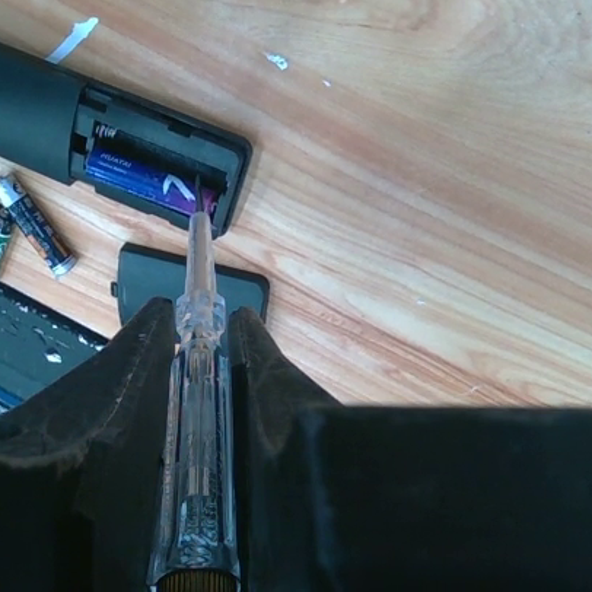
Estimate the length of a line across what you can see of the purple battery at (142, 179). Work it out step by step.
Physical size: about 4.5 cm
Edge pixels: (89, 155), (213, 212)
Size in the image = sqrt((213 - 89)^2 + (212 - 155)^2) = 136 px
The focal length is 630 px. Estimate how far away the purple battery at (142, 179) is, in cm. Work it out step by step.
Depth = focal length * physical size / size in the image = 630 * 4.5 / 136 = 20.8 cm
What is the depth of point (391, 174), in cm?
18.8
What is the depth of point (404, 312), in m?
0.21
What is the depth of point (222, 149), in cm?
18.9
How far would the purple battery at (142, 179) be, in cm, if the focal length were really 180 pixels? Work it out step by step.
Depth = focal length * physical size / size in the image = 180 * 4.5 / 136 = 6.0 cm
